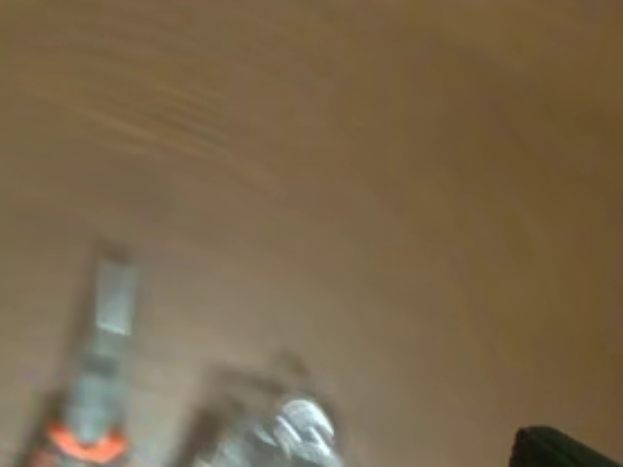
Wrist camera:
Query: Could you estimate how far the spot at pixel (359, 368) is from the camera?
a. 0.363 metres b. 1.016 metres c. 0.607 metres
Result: a
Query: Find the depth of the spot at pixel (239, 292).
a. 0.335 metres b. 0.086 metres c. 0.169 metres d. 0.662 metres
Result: a
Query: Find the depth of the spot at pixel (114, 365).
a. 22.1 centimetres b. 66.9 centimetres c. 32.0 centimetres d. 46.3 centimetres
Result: c
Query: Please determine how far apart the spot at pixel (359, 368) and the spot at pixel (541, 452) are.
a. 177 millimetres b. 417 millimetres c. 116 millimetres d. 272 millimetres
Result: d
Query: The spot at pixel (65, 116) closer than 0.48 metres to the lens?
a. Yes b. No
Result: a
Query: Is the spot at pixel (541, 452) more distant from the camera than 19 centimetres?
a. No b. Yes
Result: a
